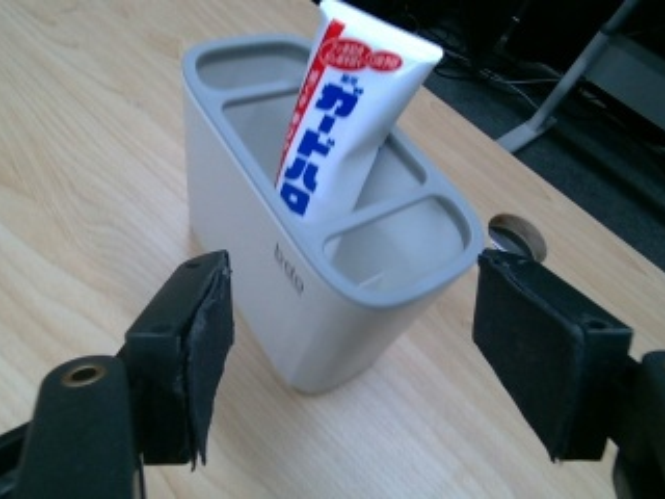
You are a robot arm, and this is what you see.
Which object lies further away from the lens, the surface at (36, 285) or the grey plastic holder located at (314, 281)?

surface at (36, 285)

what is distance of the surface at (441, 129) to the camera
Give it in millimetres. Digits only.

407

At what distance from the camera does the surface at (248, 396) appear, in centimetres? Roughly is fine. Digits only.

23

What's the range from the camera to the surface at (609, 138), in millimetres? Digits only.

1692

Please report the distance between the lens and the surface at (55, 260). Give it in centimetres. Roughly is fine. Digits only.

25

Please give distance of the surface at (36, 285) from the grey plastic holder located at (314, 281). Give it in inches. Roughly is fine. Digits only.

7

